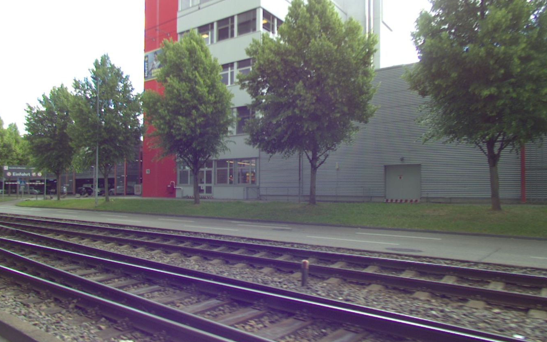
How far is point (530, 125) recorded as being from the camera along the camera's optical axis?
17193 mm

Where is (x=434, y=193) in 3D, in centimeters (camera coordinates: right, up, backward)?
(1021, -141, -2732)

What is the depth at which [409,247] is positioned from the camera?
11.0 m

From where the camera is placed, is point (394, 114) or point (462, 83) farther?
point (394, 114)

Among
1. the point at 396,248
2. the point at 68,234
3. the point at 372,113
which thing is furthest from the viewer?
the point at 372,113

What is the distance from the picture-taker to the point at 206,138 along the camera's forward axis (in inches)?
1084

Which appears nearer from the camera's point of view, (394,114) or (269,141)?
(269,141)

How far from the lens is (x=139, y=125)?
3610 cm

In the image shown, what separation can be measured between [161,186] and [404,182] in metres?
24.1

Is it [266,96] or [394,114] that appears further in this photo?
[394,114]

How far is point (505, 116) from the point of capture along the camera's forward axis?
58.9 ft

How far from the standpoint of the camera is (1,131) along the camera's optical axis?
54.3 metres

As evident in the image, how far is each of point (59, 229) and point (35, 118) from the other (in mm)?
30166

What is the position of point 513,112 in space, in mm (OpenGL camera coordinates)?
(9715, 2298, -17810)

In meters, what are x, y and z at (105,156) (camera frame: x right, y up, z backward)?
(-14.68, 1.25, -34.35)

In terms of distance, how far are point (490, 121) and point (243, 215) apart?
44.5 feet

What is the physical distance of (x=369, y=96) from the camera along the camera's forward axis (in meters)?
23.4

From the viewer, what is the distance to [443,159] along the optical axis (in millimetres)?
27108

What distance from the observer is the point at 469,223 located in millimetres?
17865

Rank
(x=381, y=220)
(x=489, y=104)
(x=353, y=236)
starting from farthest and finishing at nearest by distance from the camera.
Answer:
(x=381, y=220), (x=489, y=104), (x=353, y=236)

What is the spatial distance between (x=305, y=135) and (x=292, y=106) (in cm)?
179

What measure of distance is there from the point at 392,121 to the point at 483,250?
18.9 metres

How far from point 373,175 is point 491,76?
42.5ft
